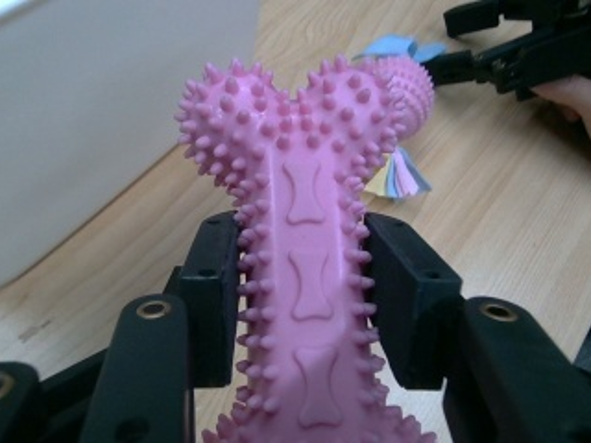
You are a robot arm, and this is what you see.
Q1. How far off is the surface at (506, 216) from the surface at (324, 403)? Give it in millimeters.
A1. 270 millimeters.

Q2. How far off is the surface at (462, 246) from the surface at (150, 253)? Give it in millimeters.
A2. 204 millimeters.

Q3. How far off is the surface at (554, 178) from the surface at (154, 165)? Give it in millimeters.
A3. 295 millimeters.

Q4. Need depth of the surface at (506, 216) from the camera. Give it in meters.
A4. 0.295 meters.

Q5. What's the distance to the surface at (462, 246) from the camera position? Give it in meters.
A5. 0.279 meters.

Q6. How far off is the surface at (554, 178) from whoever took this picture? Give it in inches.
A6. 12.5 inches.

